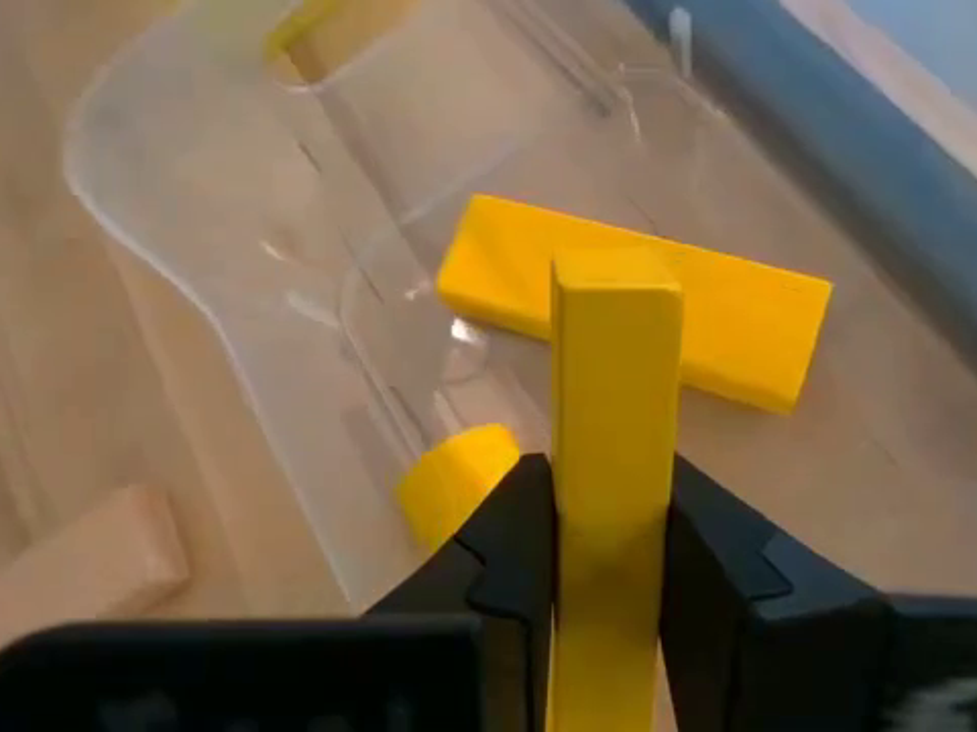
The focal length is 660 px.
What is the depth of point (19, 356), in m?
0.223
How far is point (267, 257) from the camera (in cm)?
21.0
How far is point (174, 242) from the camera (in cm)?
22.1
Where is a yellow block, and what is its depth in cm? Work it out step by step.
Location: (615, 306)
Opposite edges: (555, 488), (669, 489)
Apparent size = √((669 − 555)² + (489 − 488)²) = 114 px
Real size ≈ 1.4 cm
Depth = focal length × real size / apparent size = 660 × 1.4 / 114 = 8.1 cm
